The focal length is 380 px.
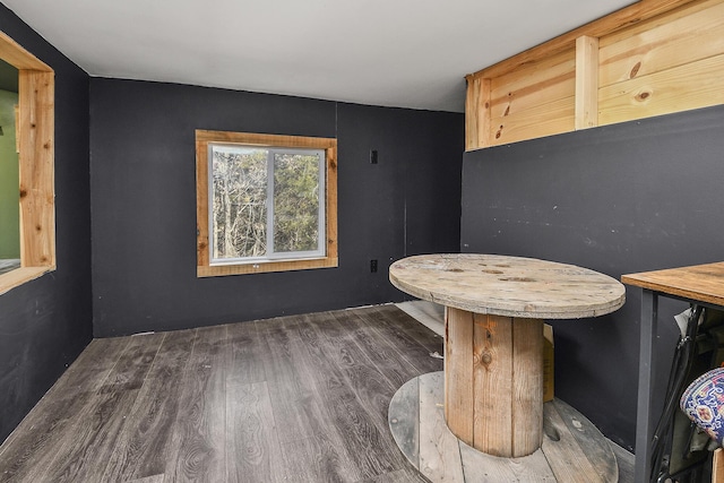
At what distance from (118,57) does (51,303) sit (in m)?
1.66

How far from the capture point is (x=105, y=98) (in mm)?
2951

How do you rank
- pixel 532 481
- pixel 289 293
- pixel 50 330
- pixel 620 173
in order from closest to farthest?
pixel 532 481 < pixel 620 173 < pixel 50 330 < pixel 289 293

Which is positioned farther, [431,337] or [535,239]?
[431,337]

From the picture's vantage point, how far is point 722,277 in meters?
1.00

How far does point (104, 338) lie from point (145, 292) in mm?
455

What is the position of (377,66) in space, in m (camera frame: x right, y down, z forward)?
(0.11, -1.26, 2.69)

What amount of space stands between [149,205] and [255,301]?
121 cm

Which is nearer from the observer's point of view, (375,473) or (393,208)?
(375,473)

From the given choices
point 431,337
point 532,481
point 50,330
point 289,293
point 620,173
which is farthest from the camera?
point 289,293

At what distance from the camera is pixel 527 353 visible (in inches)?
61.2

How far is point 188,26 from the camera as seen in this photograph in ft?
6.81

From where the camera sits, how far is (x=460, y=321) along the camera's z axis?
1.63 meters

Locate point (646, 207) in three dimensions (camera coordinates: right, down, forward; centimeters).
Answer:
(124, -15, 163)

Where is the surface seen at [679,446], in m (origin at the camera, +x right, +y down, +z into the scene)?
(0.96, 0.62, 1.13)

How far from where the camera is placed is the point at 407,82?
3.06 metres

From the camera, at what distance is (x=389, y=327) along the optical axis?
130 inches

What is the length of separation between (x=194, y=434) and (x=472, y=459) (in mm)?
1271

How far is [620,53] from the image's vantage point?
1.91 meters

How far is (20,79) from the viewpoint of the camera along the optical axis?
2.15 metres

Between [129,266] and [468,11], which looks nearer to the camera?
[468,11]

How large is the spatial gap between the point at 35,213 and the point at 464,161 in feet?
9.10

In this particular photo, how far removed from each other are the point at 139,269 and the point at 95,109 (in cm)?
130
